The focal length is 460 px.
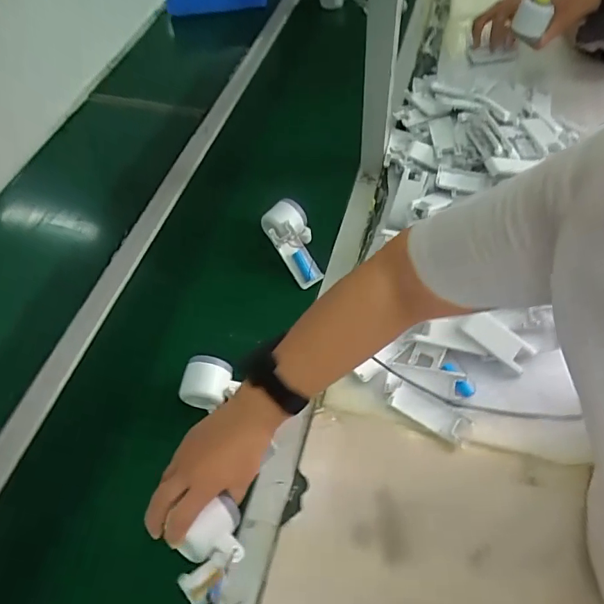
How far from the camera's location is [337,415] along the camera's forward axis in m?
0.594

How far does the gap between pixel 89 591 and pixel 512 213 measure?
0.625 meters

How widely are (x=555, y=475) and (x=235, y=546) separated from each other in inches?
14.74

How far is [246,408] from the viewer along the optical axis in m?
0.443

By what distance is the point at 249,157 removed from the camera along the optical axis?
1365 millimetres

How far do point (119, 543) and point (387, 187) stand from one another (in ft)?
2.174

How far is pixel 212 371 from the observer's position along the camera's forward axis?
23.31 inches

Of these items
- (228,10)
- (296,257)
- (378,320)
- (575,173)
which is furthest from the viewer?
(228,10)

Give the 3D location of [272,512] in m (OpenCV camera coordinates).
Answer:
(-0.034, 0.245, 0.542)

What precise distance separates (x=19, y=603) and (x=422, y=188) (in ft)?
2.541

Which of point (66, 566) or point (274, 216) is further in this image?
point (274, 216)

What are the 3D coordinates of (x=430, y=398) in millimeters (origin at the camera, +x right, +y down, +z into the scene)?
(162, 122, 587)

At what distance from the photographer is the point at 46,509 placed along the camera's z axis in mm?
571

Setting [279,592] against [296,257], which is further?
[296,257]

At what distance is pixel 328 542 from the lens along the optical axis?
52.0 centimetres

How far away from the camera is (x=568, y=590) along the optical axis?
47.9 centimetres

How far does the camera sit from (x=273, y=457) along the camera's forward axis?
572 millimetres

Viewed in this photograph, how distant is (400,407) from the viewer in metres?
0.590

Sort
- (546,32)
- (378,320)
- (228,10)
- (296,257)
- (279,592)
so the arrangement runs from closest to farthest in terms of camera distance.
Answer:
(378,320), (279,592), (296,257), (546,32), (228,10)

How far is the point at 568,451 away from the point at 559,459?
1.4 cm

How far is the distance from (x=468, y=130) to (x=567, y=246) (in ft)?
1.983

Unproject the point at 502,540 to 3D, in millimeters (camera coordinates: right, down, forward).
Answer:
(218, 260, 507)
